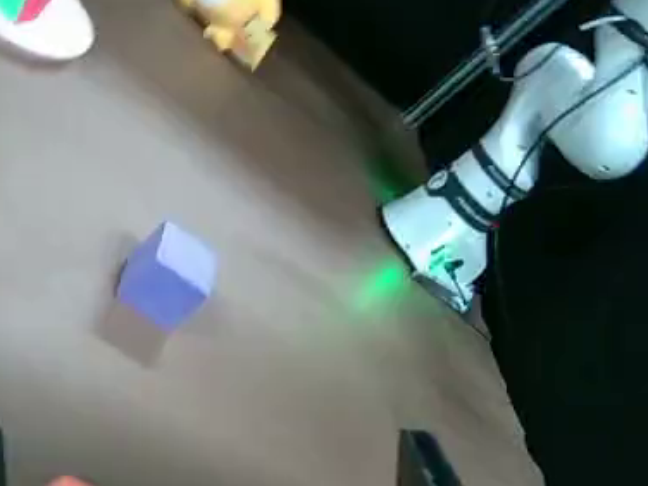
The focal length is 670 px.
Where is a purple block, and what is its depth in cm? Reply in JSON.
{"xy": [166, 281], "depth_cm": 57.1}
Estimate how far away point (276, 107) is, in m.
1.14
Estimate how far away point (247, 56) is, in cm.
112.6
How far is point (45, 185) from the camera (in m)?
0.62
